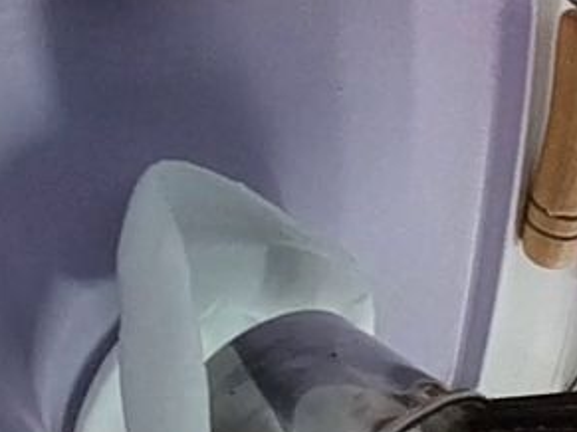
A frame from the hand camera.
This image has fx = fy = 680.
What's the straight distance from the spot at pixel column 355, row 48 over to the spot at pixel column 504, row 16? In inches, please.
3.1
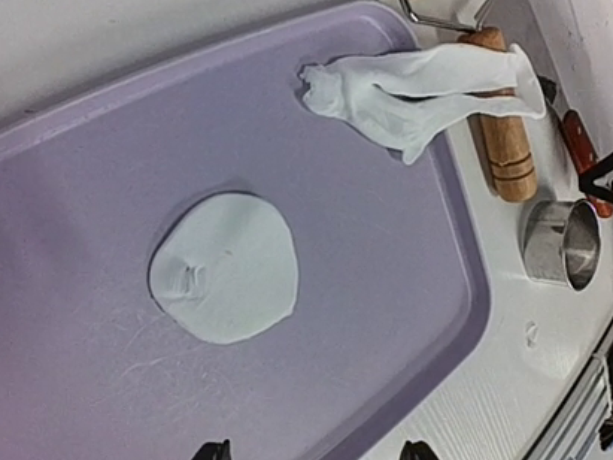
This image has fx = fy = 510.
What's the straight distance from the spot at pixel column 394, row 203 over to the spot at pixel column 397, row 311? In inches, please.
2.4
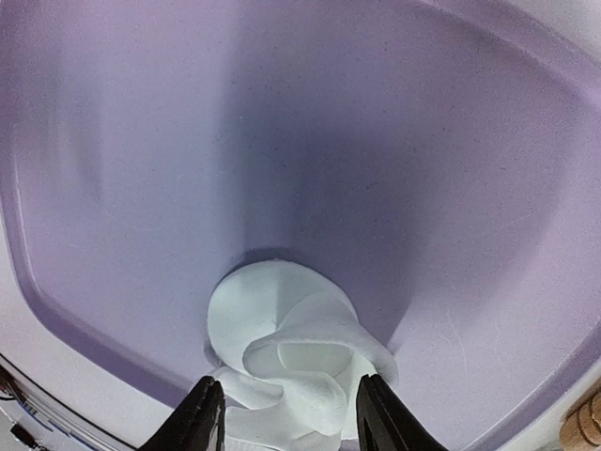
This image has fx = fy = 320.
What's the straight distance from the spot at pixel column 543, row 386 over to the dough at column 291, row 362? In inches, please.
5.0
